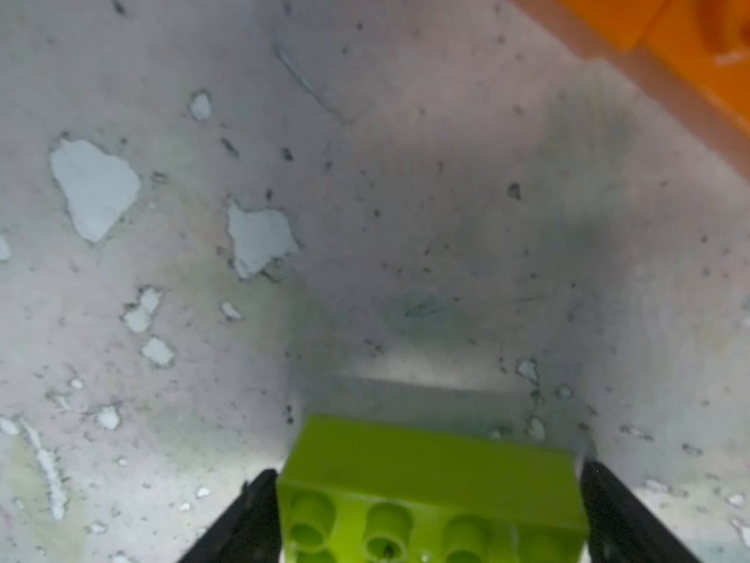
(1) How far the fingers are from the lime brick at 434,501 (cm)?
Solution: 1.7cm
